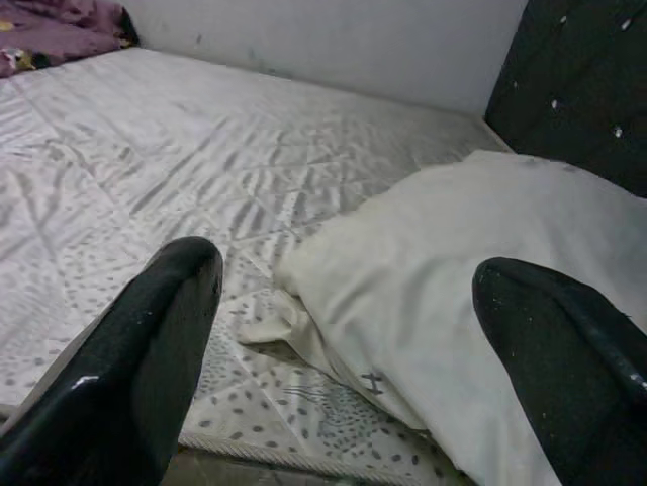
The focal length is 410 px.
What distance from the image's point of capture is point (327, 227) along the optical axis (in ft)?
1.383

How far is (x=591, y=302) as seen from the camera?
0.072 metres

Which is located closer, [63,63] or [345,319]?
[345,319]

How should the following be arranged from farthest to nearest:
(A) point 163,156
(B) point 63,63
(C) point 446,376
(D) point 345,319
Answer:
1. (B) point 63,63
2. (A) point 163,156
3. (D) point 345,319
4. (C) point 446,376

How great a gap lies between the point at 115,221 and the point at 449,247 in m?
0.426

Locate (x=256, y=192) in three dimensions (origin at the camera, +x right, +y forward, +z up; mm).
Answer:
(-115, 678, 82)

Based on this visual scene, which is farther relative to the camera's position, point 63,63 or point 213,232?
point 63,63

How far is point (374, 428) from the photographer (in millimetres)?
356

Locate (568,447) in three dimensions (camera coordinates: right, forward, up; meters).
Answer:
(0.042, 0.071, -0.036)

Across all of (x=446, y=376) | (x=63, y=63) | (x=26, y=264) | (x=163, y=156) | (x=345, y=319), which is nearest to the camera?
(x=446, y=376)

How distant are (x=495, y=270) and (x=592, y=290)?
0.074 feet

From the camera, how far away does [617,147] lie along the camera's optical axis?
0.777m

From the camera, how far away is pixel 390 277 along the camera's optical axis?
1.124 ft

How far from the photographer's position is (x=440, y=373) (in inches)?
11.61

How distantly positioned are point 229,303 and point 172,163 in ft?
1.201

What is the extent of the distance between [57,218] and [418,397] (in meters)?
0.487

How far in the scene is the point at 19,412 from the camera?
0.054 metres

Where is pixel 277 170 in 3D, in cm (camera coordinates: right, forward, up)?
(-9.0, 76.8, 13.4)

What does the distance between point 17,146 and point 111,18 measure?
2.779 feet

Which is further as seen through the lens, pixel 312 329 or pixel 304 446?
pixel 312 329

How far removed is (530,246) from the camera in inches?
13.93

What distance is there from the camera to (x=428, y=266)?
1.119 feet
